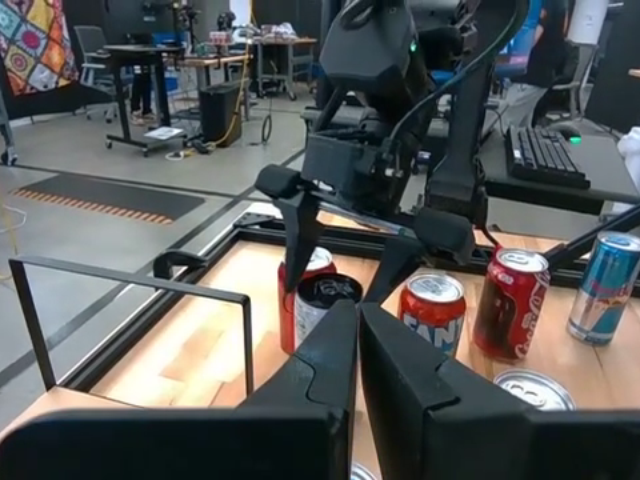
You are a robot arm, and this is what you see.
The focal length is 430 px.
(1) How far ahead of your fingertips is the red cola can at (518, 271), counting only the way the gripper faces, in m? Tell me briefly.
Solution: The red cola can at (518, 271) is 0.326 m ahead.
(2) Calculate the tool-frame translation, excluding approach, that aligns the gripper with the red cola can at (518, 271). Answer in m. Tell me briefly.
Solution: Shift 0.201 m to the right and 0.129 m down.
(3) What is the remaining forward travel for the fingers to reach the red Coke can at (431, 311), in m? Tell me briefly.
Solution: Around 0.262 m to go.
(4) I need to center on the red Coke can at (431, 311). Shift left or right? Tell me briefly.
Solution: Right, I think.
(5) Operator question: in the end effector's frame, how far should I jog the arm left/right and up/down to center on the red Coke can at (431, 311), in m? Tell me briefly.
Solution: It's 0.094 m to the right and 0.142 m down.
